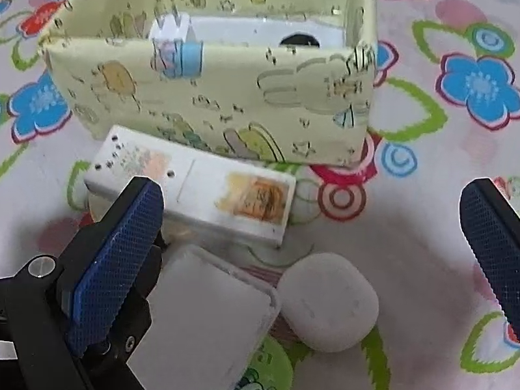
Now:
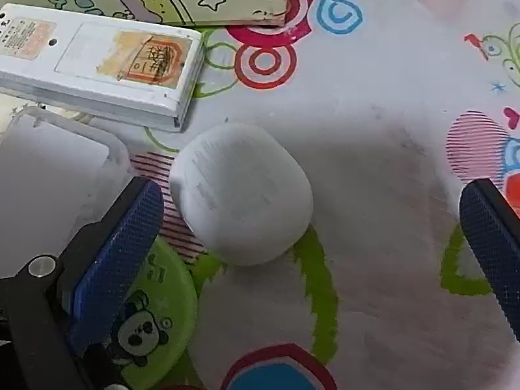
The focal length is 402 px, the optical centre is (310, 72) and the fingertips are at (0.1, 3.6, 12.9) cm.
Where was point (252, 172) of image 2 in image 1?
[342, 292]
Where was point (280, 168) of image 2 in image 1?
[360, 290]
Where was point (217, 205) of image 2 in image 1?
[316, 315]
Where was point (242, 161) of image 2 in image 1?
[335, 285]
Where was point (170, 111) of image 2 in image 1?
[276, 242]
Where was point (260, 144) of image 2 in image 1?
[347, 272]
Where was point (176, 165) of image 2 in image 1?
[282, 282]
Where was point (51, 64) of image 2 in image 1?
[172, 195]
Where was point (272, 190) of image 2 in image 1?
[355, 305]
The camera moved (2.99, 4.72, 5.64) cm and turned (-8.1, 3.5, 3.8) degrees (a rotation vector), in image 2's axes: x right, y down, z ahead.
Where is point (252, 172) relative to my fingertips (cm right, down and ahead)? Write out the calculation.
Match in image 1: (342, 292)
Lens distortion: too large to triangulate
Depth by eye: about 13.5 cm
Right of the camera = (x - centre x) * depth / focal length = (252 - 310) * 13.5 / 402 = -1.9 cm
Down from the camera = (y - centre y) * depth / focal length = (172 - 72) * 13.5 / 402 = 3.4 cm
From the fingertips = (right, down, depth) - fingertips = (-1.9, 3.4, 13.5) - (0.1, 3.6, 12.9) = (-2.0, -0.2, 0.6) cm
Is that point where the fingertips would close? maybe
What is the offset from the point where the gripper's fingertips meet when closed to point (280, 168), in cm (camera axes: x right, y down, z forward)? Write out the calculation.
Match in image 1: (360, 290)
Lens distortion: too large to triangulate
Depth by eye: about 13.6 cm
Right of the camera = (x - centre x) * depth / focal length = (280 - 310) * 13.6 / 402 = -1.0 cm
Down from the camera = (y - centre y) * depth / focal length = (168 - 72) * 13.6 / 402 = 3.2 cm
From the fingertips = (right, down, depth) - fingertips = (-1.0, 3.2, 13.6) - (0.1, 3.6, 12.9) = (-1.1, -0.4, 0.7) cm
Is that point where the fingertips would close? maybe
